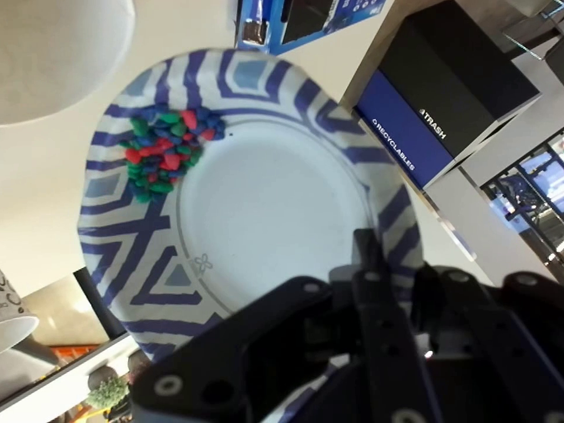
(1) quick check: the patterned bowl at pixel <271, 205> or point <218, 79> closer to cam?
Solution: point <218, 79>
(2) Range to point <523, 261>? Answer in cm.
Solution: 387.8
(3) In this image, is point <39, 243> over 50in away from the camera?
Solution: no
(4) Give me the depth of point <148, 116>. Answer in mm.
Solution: 184
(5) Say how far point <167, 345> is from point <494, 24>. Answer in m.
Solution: 3.820
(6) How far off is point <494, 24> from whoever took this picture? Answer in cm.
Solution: 327.7
